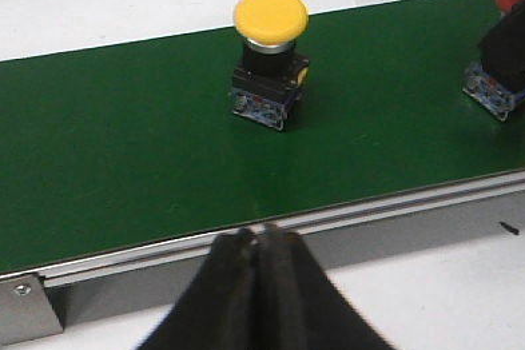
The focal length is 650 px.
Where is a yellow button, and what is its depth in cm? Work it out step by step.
Position in the image: (271, 18)
Edges: (234, 17), (307, 17)
Size in the image = 307 - 234 = 73 px
True size ~ 3.6 cm
Distance = focal length * true size / size in the image = 650 * 3.6 / 73 = 32.1 cm
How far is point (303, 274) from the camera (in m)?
0.099
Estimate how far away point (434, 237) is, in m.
0.416
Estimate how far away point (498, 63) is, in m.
0.329
